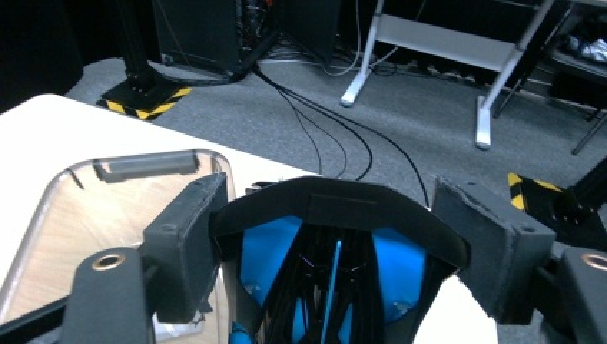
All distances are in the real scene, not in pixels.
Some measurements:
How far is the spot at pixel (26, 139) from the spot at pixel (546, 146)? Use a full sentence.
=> Measured point to point, the spot at pixel (26, 139) and the spot at pixel (546, 146) are 2.12 m apart.
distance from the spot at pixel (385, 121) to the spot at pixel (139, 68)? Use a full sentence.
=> A straight line from the spot at pixel (385, 121) to the spot at pixel (139, 68) would be 1.30 m long.
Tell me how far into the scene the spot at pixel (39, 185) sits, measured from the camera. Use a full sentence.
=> Measured from the camera, the spot at pixel (39, 185) is 0.43 m away.
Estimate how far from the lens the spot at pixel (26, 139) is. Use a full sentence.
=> From the look of it, the spot at pixel (26, 139) is 0.49 m from the camera.
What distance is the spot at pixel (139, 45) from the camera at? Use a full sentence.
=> In this image, the depth of the spot at pixel (139, 45) is roughly 1.49 m.
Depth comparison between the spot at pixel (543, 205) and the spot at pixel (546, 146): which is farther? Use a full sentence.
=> Checking the spot at pixel (543, 205) against the spot at pixel (546, 146), the farther from the camera turns out to be the spot at pixel (546, 146).
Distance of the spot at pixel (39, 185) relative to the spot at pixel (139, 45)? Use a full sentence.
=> The real-world distance between the spot at pixel (139, 45) and the spot at pixel (39, 185) is approximately 1.31 m.
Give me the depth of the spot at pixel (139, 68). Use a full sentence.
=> The photo places the spot at pixel (139, 68) at a depth of 1.54 m.
